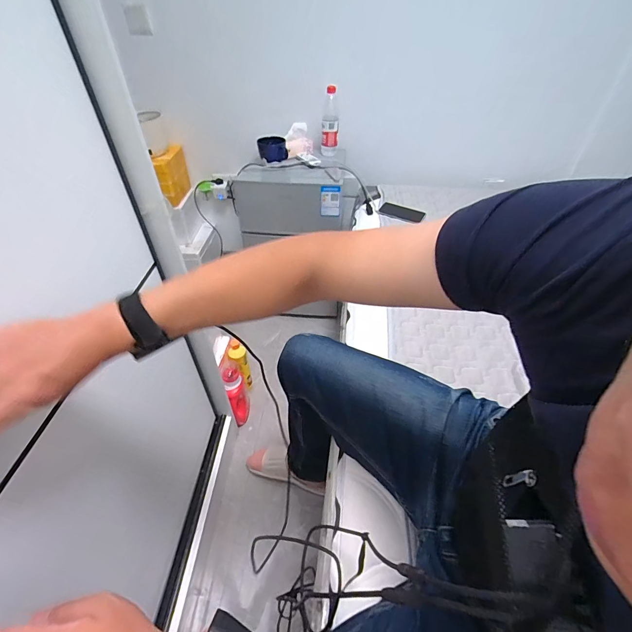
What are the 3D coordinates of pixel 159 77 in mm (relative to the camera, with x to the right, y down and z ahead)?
(-652, -997, 1459)

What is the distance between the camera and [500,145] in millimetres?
1285

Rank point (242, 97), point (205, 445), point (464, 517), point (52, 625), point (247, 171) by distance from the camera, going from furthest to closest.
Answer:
1. point (242, 97)
2. point (247, 171)
3. point (205, 445)
4. point (464, 517)
5. point (52, 625)

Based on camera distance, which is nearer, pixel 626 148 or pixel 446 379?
pixel 446 379

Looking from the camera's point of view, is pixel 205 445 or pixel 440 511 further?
pixel 205 445

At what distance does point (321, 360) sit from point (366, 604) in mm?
373

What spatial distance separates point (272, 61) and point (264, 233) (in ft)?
1.940

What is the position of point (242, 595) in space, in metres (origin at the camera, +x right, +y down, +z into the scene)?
(-0.189, 0.722, 0.903)

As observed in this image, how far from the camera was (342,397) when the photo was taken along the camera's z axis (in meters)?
0.620

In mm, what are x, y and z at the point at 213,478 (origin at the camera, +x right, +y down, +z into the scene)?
(-307, 485, 1043)

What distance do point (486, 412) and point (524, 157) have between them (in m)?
1.186

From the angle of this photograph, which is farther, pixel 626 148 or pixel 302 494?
pixel 626 148

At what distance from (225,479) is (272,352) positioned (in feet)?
1.713

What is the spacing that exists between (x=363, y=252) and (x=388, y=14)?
2.723 feet

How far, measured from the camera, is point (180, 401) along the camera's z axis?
3.093ft

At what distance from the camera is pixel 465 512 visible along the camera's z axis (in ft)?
1.464

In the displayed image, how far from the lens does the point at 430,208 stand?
1384mm

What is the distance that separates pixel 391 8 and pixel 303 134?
0.624 metres

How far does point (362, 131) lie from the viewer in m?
1.392

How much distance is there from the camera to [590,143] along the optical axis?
124.7cm

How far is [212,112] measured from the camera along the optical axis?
1.584 metres

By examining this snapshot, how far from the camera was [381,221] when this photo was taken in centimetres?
134.7

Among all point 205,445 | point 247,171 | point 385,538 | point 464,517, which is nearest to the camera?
point 464,517
